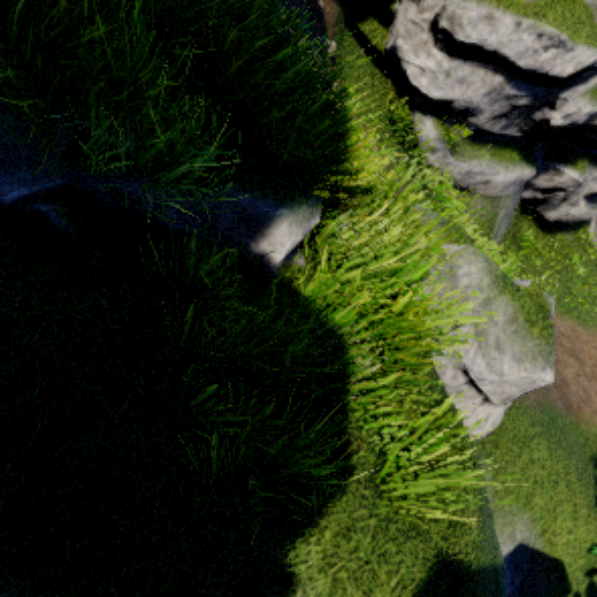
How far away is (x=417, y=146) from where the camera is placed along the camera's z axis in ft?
55.6

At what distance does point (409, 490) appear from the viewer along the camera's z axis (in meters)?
4.93

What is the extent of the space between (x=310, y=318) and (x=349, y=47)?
11722mm

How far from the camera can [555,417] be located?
1628cm

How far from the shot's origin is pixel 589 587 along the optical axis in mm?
15155

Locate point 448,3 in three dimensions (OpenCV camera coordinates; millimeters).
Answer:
(2867, -5957, 14906)

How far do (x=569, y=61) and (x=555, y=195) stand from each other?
787cm

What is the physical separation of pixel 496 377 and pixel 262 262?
17.0 feet

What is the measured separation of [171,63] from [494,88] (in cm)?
1262

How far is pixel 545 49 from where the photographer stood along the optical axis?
49.0 feet

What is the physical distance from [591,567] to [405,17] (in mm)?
12765

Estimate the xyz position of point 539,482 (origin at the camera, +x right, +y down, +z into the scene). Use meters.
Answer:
(4.78, 3.86, 14.00)

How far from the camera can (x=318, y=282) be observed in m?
5.18

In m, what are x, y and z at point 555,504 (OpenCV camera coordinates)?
(5.19, 4.39, 14.24)

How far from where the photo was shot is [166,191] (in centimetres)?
452

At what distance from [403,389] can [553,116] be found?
13.7 metres

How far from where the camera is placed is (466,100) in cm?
1590

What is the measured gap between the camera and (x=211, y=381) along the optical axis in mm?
4318
